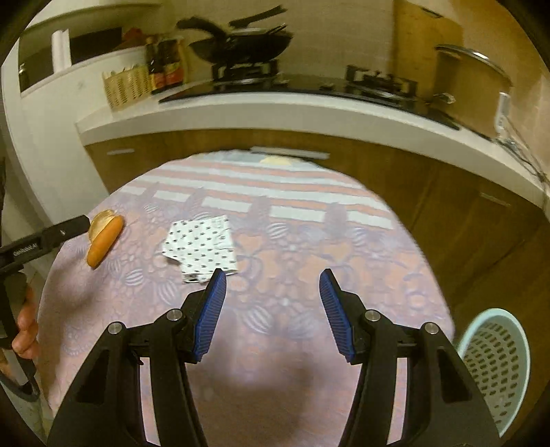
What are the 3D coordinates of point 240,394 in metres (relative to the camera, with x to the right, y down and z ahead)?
(-0.029, 0.143, 0.133)

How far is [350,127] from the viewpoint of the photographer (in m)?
0.304

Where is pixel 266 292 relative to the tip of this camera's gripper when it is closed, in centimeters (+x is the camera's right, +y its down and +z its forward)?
(-0.9, 3.2, 7.3)

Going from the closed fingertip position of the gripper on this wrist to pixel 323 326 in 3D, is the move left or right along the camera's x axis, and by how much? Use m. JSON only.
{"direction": "right", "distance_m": 0.044}

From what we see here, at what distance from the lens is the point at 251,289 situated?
205mm

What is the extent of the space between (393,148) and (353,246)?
0.699 ft

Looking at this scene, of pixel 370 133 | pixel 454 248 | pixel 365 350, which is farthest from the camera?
pixel 454 248

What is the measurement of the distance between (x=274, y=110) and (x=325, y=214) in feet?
0.633

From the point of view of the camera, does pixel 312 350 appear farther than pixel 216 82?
No

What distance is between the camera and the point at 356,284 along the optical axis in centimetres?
20.0

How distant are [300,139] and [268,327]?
30.4cm

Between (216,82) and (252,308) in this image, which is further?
(216,82)

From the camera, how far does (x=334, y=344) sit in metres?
0.161

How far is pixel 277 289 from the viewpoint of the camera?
8.03 inches

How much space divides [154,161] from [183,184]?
0.759 feet

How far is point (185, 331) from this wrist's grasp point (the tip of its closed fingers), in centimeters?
7.0

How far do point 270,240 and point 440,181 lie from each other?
1.181 ft

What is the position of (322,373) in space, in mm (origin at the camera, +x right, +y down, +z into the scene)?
(41, 127, 143)

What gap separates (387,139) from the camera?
29.7cm

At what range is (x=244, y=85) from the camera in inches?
17.48

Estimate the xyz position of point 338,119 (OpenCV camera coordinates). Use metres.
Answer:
(0.102, -0.167, 0.301)

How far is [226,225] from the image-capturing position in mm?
253

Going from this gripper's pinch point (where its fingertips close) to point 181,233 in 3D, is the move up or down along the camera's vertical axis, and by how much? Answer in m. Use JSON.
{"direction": "up", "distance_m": 0.025}

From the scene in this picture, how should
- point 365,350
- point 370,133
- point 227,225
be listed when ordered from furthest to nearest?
point 370,133 → point 227,225 → point 365,350

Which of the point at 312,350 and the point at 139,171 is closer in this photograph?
the point at 312,350

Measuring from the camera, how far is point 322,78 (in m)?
0.539

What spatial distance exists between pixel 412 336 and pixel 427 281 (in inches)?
7.23
